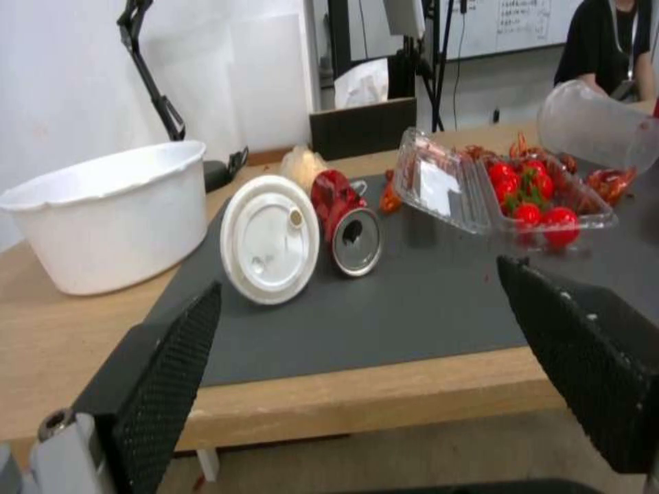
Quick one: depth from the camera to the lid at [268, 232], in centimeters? Looks like 29.3 centimeters.
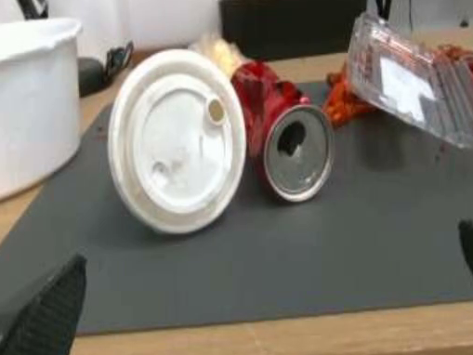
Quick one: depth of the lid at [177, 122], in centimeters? Looks like 28.1 centimeters.
